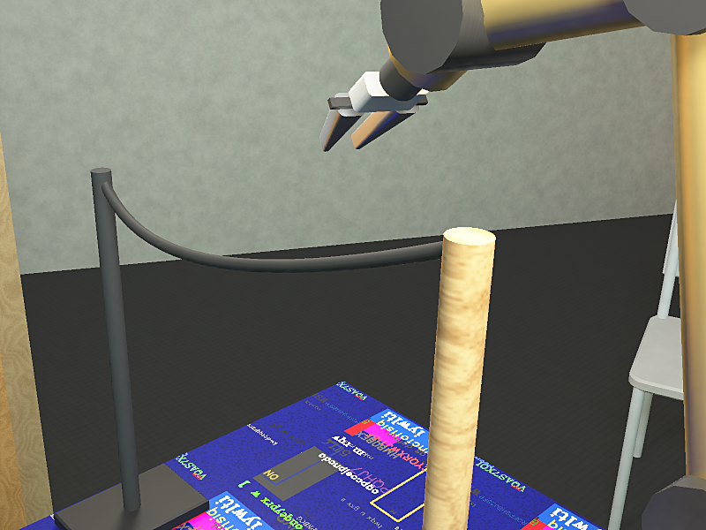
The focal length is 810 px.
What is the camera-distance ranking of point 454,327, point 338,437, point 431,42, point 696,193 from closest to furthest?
point 454,327 < point 696,193 < point 431,42 < point 338,437

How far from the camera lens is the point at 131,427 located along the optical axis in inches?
31.01

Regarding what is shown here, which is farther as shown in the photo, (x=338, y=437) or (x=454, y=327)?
(x=338, y=437)

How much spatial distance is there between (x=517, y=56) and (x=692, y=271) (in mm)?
235

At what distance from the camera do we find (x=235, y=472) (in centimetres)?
90.9

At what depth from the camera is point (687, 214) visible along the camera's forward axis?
0.516 metres

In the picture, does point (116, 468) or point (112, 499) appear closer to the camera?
point (112, 499)

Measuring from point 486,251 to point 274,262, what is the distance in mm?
178

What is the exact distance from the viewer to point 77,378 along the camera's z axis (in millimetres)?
2769

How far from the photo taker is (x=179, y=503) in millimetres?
834

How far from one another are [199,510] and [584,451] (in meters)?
1.853

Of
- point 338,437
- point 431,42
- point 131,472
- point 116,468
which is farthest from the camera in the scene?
point 116,468

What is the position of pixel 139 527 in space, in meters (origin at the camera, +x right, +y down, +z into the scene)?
(-0.209, 0.258, 0.799)

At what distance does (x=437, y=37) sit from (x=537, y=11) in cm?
8.0

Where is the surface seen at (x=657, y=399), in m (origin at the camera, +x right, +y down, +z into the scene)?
(1.028, 0.454, 2.739)

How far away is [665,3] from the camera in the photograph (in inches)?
18.86

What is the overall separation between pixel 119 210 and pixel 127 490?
0.988 feet

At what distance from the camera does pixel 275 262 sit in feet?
1.762

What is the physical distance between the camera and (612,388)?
2801 millimetres

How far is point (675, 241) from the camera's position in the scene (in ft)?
7.122

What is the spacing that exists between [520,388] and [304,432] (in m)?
1.921

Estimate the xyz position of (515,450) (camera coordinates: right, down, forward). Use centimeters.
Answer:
(49.1, 55.7, 244.8)
